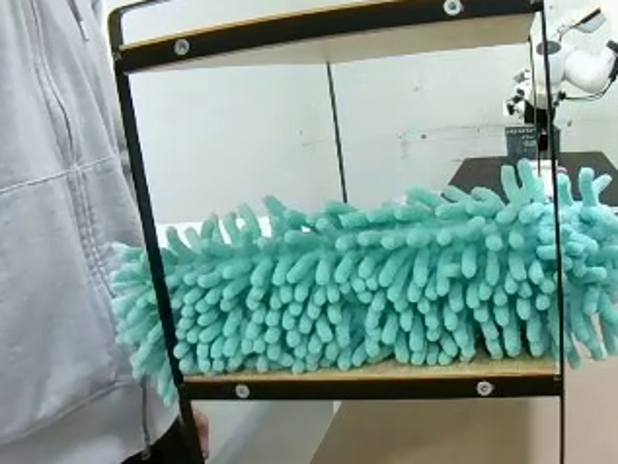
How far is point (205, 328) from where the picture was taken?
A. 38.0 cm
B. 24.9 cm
A. 38.0 cm
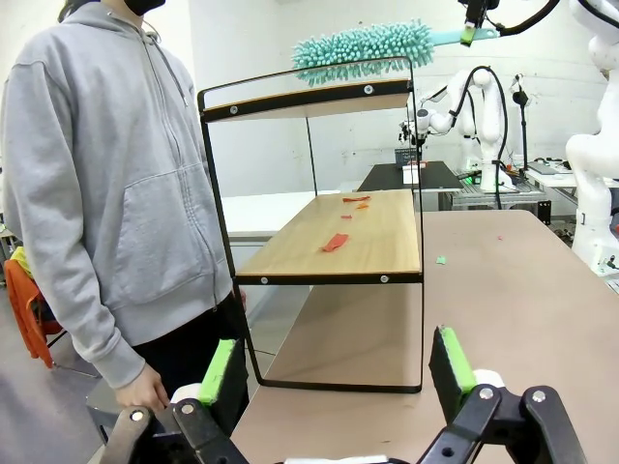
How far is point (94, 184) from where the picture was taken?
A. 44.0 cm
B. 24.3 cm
A. 44.0 cm
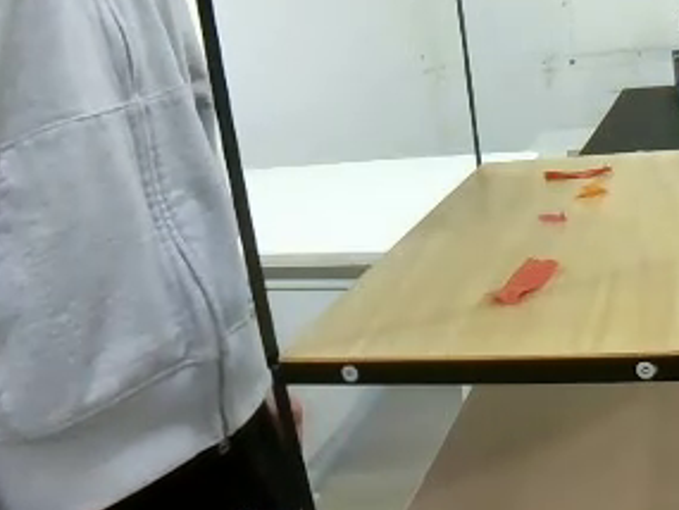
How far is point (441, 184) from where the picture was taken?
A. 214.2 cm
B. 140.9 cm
B. 140.9 cm
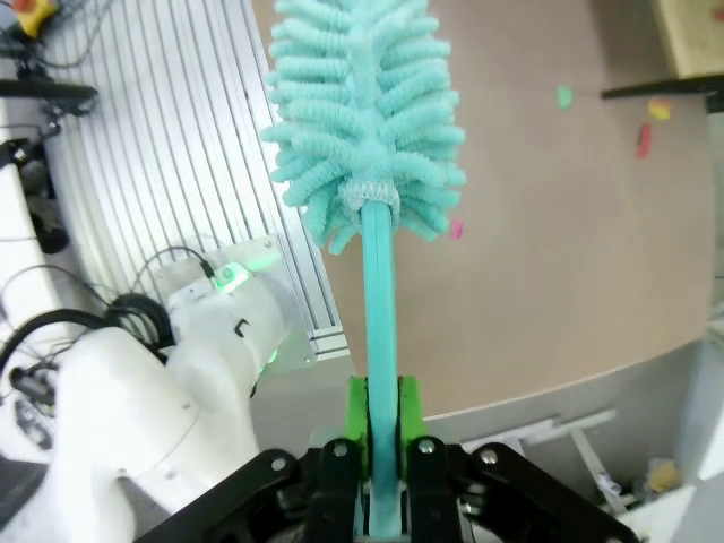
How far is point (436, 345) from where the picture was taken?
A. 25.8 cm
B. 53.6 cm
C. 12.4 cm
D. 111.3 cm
B. 53.6 cm
